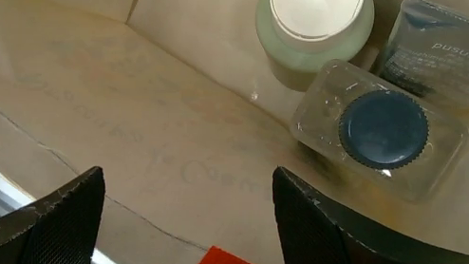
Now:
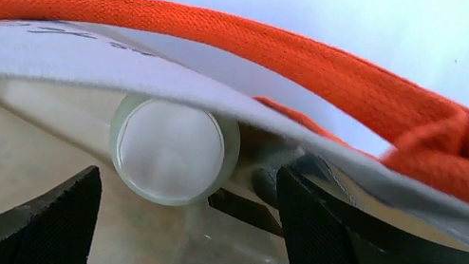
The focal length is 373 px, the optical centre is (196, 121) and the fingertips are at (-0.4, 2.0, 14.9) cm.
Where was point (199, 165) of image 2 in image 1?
[340, 4]
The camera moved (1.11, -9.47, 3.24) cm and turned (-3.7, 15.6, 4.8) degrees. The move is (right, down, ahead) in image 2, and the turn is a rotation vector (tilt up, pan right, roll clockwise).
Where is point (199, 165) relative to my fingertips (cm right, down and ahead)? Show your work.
Same point in image 1: (340, 4)
Lens distortion: small
Corrected for the turn = (340, 4) rotated by (3.7, -15.6, -4.8) degrees = (223, -22)
Shift in y = -22 - 165 = -187 px
Pixels from centre = -22 - 121 = -143 px
Depth = (focal length × move down - pixels from centre × move ahead) / shift = (373 × (-9.47) - (-143) × 3.24) / (-187) = (-3532.31 - (-463.32)) / (-187) = -3068.99 / (-187) = 16.4 cm
Right of the camera = (x - centre x) × depth / focal length = (199 - 196) × 16.4 / 373 = 0.1 cm
Down from the camera = (y - centre y) × depth / focal length = (165 - 121) × 16.4 / 373 = 1.9 cm
From the fingertips = (right, down, depth) - fingertips = (0.1, 1.9, 16.4) - (-0.4, 2.0, 14.9) = (0.5, -0.1, 1.5) cm
If I closed now, would that point be between the fingertips? maybe
